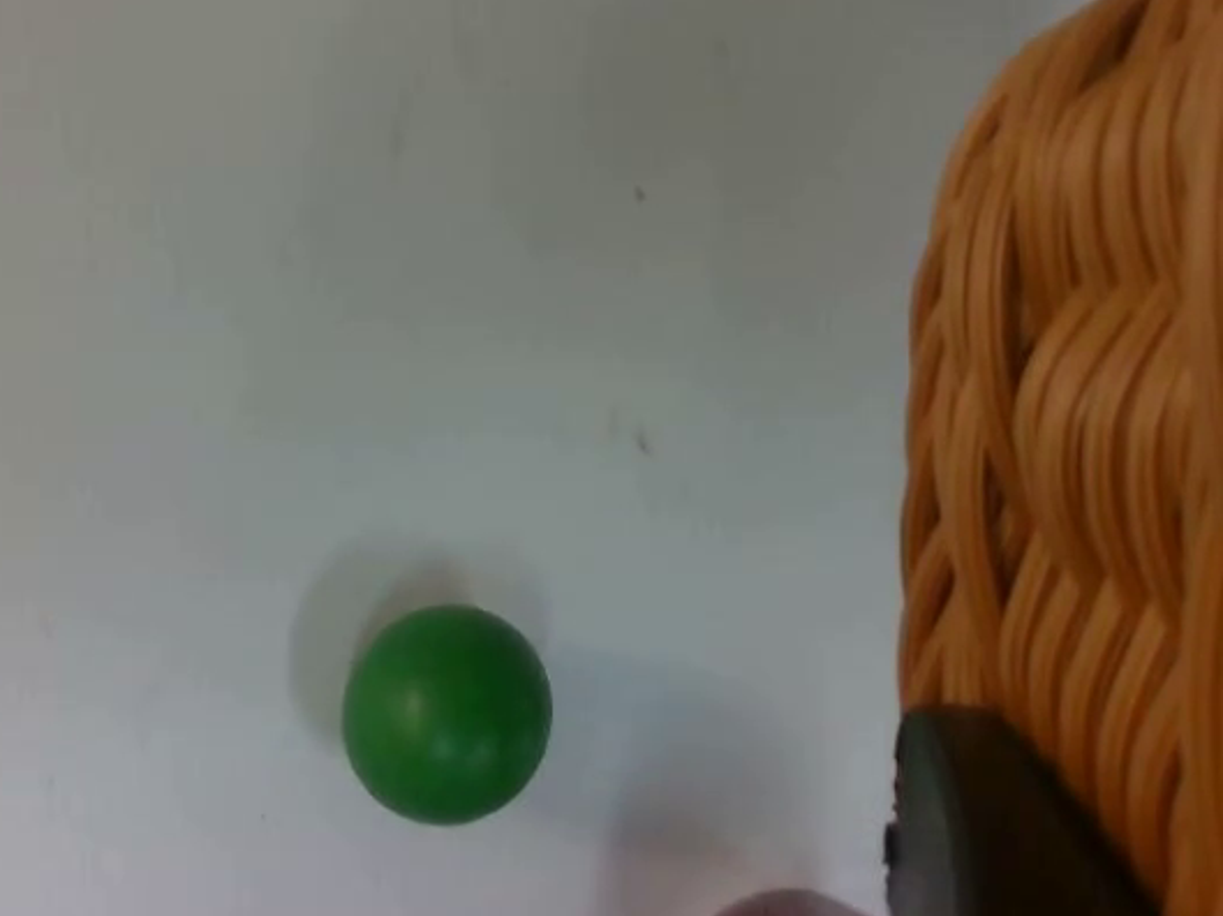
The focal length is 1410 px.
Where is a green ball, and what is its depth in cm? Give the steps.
Location: (449, 688)
Edge pixels: (447, 607), (447, 824)
Apparent size = 824 - 607 = 217 px
Actual size ≈ 4.2 cm
Depth = focal length × actual size / apparent size = 1410 × 4.2 / 217 = 27.3 cm
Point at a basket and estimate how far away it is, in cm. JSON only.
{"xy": [1025, 621], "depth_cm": 12.0}
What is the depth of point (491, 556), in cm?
31.9
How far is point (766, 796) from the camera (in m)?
0.370
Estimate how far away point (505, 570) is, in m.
0.321
